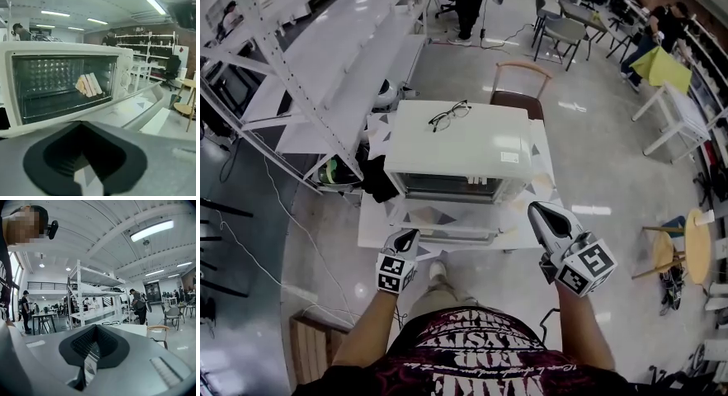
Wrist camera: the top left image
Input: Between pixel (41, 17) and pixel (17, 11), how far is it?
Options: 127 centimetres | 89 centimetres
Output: 127 centimetres
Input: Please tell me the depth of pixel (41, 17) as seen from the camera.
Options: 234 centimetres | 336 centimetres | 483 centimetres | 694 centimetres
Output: 336 centimetres
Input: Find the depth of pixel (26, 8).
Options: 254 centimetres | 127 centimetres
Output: 254 centimetres
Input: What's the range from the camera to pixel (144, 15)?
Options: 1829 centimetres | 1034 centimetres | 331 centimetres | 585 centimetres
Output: 331 centimetres
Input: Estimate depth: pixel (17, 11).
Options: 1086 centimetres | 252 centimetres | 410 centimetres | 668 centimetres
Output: 252 centimetres
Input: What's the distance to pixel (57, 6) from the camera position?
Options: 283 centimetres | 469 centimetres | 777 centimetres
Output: 283 centimetres
